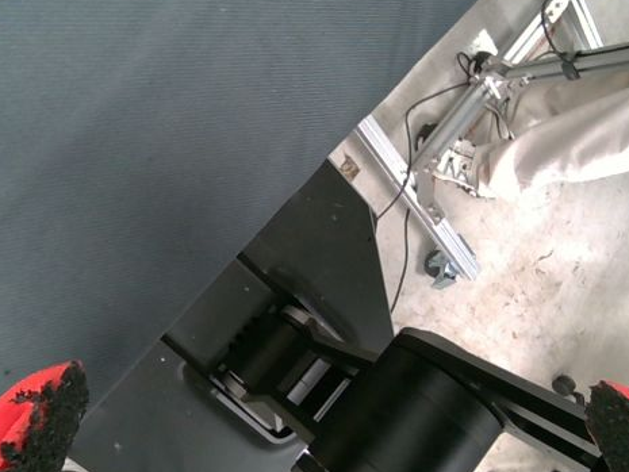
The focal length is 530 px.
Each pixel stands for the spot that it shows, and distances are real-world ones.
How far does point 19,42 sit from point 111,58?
0.082 ft

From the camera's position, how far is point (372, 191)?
1191mm

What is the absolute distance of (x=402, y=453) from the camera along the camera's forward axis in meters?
0.419

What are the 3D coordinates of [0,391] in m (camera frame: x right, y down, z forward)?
(-0.095, 0.047, 0.151)

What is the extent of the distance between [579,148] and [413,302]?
514 mm

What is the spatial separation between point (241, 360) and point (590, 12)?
1.328 m

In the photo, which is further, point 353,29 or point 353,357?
point 353,357

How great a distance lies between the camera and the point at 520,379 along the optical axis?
1.302 ft

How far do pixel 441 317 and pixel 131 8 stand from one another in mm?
1314

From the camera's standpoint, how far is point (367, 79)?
0.672 ft

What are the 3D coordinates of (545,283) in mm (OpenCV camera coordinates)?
(683, 142, 1578)

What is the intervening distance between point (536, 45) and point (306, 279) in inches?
34.32

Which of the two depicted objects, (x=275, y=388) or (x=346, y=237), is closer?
(x=275, y=388)

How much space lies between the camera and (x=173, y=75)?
0.168 meters

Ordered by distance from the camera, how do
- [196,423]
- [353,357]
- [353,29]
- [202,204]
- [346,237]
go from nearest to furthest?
[202,204]
[353,29]
[353,357]
[196,423]
[346,237]

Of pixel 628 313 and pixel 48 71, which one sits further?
pixel 628 313

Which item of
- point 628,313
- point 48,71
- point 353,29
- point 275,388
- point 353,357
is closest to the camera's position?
point 48,71

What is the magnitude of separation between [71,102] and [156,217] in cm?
4.2

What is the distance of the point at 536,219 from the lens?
4.993ft

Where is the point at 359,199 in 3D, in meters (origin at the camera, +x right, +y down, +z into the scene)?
(0.075, -0.062, 0.914)

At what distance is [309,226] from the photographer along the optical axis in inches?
34.31

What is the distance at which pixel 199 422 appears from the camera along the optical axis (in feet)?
2.650

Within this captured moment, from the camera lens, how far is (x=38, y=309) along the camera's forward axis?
155 mm
